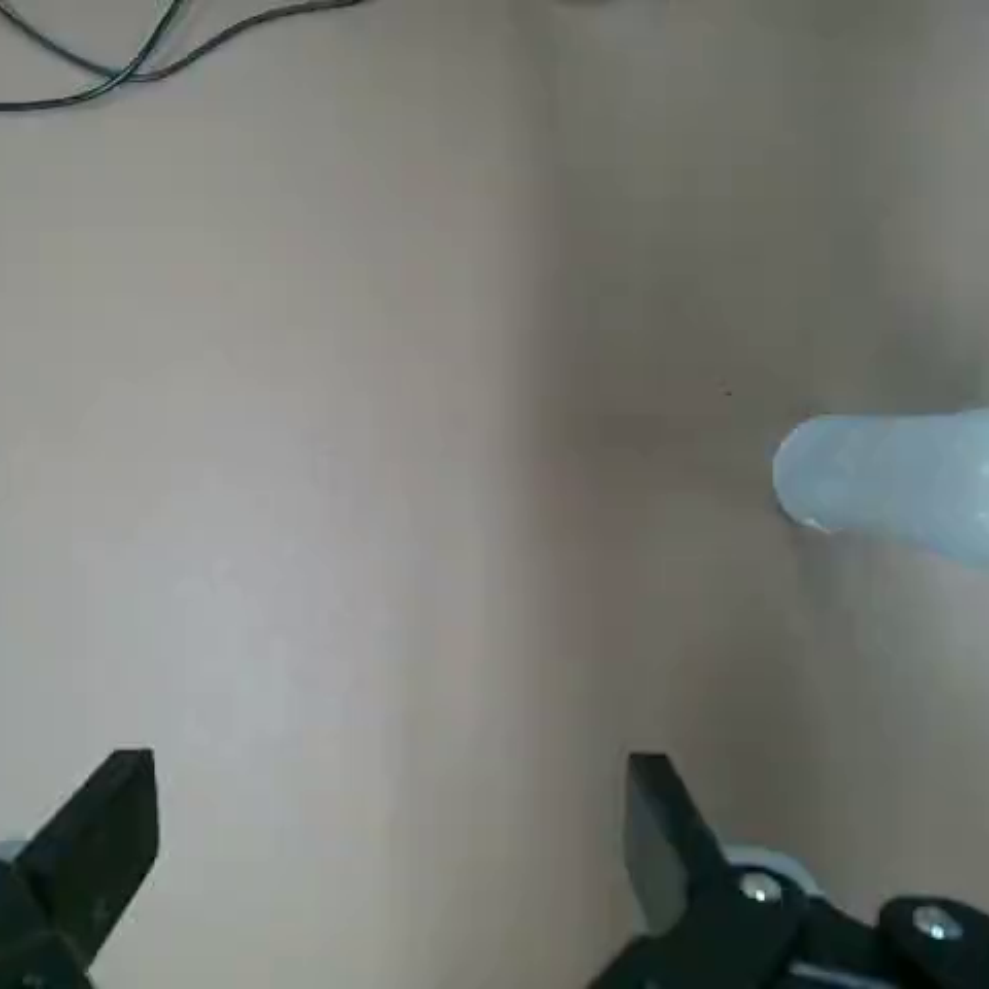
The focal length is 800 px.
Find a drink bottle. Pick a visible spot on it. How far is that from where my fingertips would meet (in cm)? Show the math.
Where the fingertips would meet: at (396, 765), depth ≈ 15.6 cm
Drink bottle: at (940, 489), depth ≈ 40.9 cm
Ahead = object depth − fingertip depth = 40.9 − 15.6 = 25.3 cm
Right of the fingertips ≈ 26.7 cm
Down from the fingertips ≈ -5.9 cm
Straight-line distance = √(ahead² + right² + down²) = √(25.3² + 26.7² + (-5.9)²) = 37.3 cm
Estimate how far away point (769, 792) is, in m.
0.619
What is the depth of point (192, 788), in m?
0.611
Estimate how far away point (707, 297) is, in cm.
58.9
